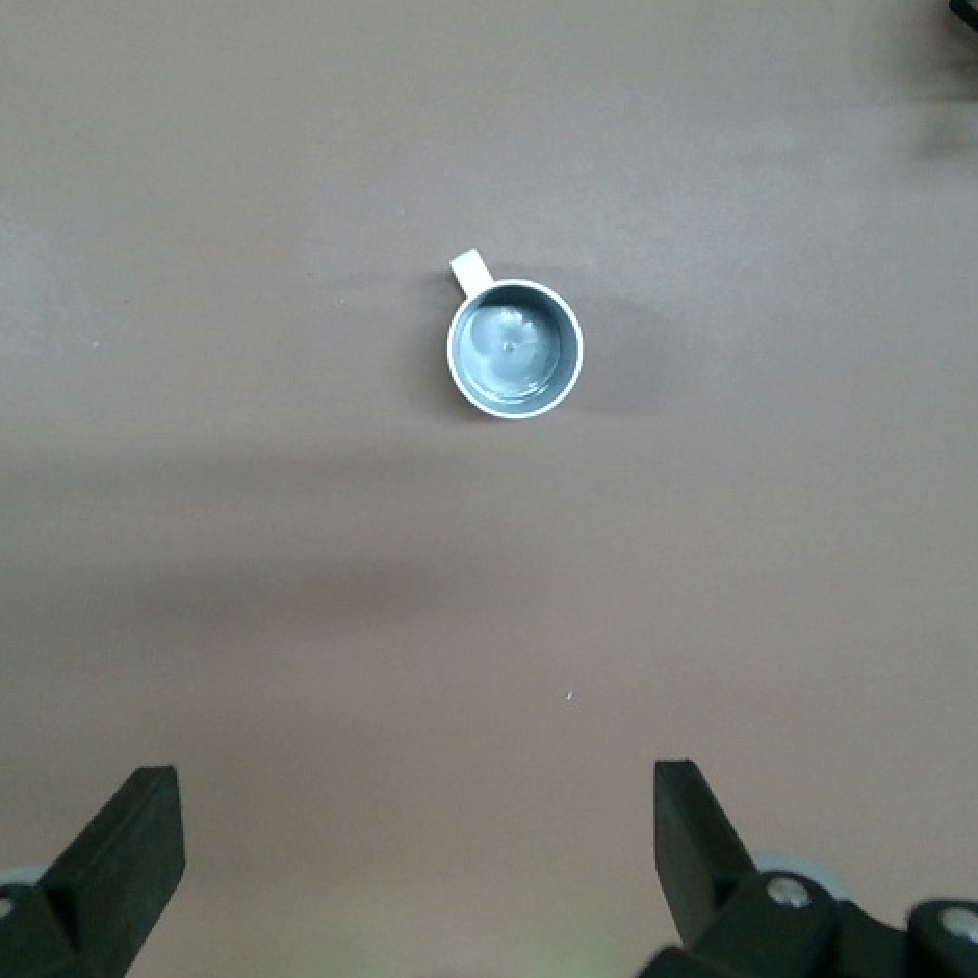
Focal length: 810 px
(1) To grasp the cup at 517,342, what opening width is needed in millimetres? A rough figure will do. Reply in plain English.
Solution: Measured across, the cup at 517,342 comes to 88 millimeters.
